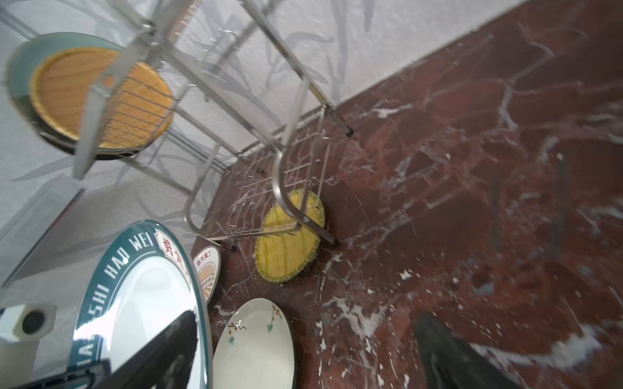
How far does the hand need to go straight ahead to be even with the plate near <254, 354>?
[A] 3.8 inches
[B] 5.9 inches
B

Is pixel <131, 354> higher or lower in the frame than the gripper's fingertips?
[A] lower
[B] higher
A

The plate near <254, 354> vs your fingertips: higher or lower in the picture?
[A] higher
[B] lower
B

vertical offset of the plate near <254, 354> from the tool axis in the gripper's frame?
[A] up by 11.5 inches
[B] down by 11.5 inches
B

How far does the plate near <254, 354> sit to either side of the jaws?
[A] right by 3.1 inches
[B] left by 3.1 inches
B

